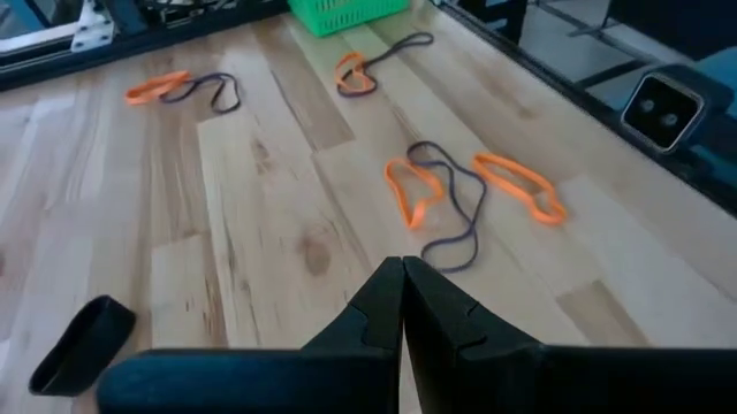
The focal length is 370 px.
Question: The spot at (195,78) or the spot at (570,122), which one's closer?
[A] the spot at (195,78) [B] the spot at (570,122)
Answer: [B]

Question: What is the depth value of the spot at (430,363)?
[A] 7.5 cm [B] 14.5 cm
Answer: [A]

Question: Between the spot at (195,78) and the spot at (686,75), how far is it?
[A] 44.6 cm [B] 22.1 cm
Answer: [A]

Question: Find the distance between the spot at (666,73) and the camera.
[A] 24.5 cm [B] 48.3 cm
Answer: [A]

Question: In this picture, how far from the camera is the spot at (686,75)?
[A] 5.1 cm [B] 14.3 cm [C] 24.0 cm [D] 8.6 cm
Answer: [C]

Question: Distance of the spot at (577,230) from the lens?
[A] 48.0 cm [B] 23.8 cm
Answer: [B]

